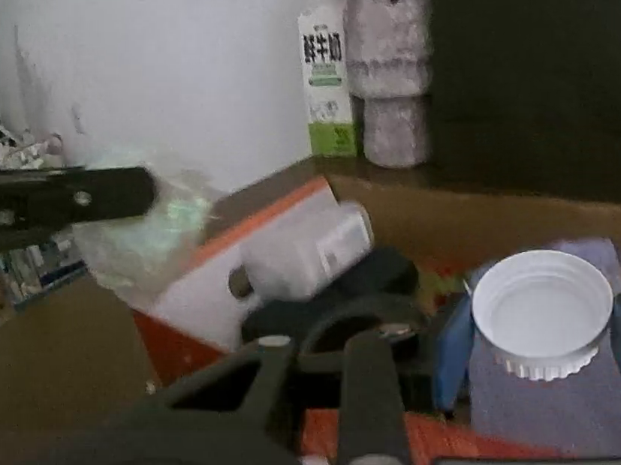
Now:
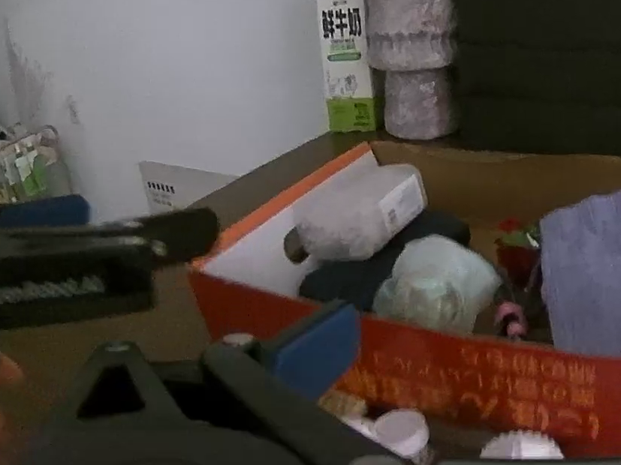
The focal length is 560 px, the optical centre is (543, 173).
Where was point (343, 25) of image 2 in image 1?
[324, 49]
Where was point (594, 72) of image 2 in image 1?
[566, 103]
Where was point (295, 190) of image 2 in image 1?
[243, 226]
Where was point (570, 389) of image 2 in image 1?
hidden
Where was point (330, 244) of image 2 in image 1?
[273, 282]
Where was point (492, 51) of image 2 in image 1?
[465, 80]
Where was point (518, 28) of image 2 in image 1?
[491, 56]
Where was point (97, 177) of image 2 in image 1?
hidden
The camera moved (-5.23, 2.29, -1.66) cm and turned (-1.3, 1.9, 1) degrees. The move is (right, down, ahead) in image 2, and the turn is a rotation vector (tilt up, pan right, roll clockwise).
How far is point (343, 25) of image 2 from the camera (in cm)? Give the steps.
Match in image 1: (324, 49)
Lens distortion: too large to triangulate
Depth by eye ≈ 70.9 cm
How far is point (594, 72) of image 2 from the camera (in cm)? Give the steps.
Match in image 1: (566, 103)
Lens distortion: small
Corrected for the turn = (566, 103) rotated by (1.3, -1.9, -1) degrees = (546, 90)
Parallax in x = 546 - 594 = -48 px
Pixels from centre = 546 - 543 = 3 px
Depth = (focal length * move right - pixels from centre * move ahead) / parallax = (560 * (-5.23) - 3 * (-1.66)) / (-48) = (-2928.8 - (-4.98)) / (-48) = -2923.82 / (-48) = 60.9 cm
